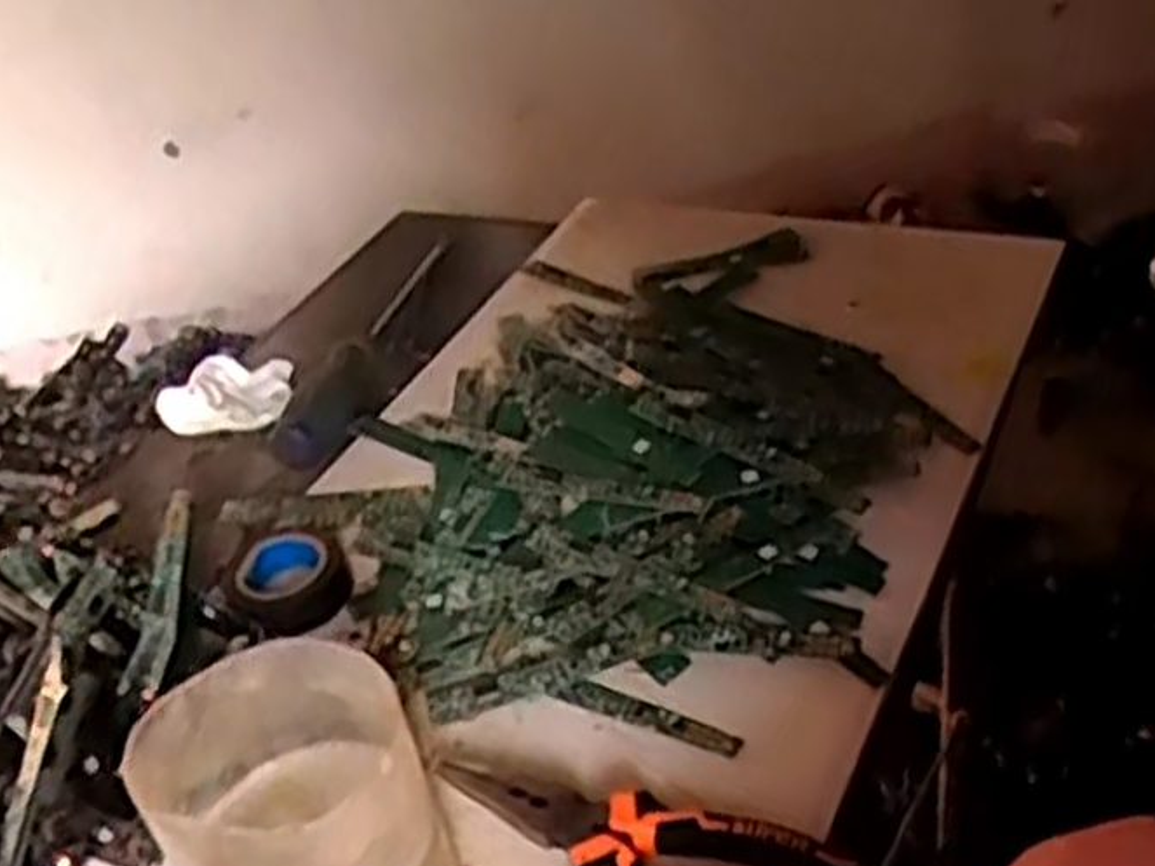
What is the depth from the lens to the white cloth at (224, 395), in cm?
71.4
